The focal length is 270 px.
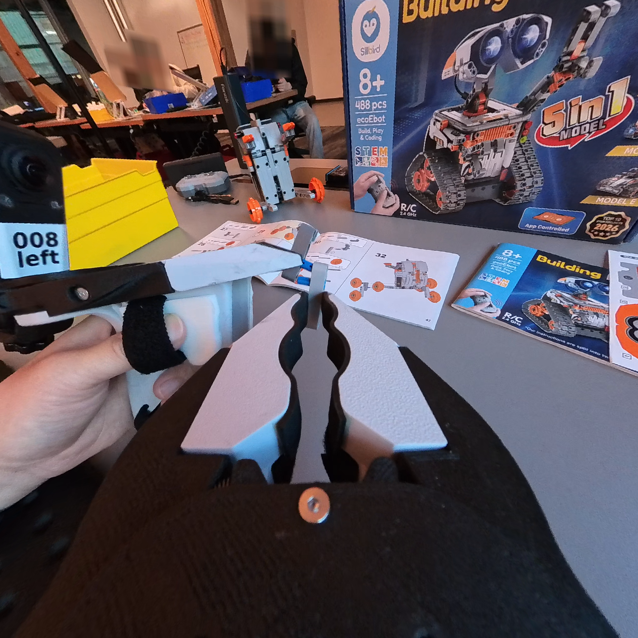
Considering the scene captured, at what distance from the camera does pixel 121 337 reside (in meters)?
0.135

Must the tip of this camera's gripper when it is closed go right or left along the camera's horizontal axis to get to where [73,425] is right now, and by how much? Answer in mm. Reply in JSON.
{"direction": "left", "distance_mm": 126}

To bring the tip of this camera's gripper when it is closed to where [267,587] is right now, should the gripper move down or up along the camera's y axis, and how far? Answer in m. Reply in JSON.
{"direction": "down", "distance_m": 0.054}

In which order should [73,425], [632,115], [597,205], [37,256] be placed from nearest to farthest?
1. [73,425]
2. [37,256]
3. [632,115]
4. [597,205]

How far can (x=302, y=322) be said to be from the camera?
0.123 metres

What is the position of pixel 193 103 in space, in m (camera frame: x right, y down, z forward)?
(-1.029, -1.765, 2.189)

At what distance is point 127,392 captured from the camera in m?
0.174

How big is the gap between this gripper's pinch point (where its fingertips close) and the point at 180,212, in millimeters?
504

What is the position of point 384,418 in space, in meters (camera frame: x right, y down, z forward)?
(0.017, 0.026, 0.071)

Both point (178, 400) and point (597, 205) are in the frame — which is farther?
point (597, 205)

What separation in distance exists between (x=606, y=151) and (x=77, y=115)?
4815 mm

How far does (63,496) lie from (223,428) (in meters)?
0.173

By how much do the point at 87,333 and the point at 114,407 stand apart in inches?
1.93

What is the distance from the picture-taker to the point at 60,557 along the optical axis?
0.135 metres

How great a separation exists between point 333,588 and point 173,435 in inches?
1.90

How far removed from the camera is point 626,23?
0.643 ft

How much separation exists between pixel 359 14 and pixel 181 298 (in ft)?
1.131

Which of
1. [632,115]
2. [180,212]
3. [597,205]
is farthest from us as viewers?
[180,212]

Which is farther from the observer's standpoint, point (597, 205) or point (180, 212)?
point (180, 212)

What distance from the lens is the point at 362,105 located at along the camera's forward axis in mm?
321

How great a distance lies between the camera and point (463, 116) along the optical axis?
27.8cm

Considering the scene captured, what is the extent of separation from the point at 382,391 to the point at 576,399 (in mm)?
184

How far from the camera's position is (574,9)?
8.02 inches

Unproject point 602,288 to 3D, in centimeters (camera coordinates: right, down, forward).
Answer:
(25.2, -2.7, 23.8)

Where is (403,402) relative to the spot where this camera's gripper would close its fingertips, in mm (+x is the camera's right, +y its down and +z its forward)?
(25, 36, -78)

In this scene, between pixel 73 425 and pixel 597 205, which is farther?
pixel 597 205

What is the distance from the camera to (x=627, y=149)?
23.3 cm
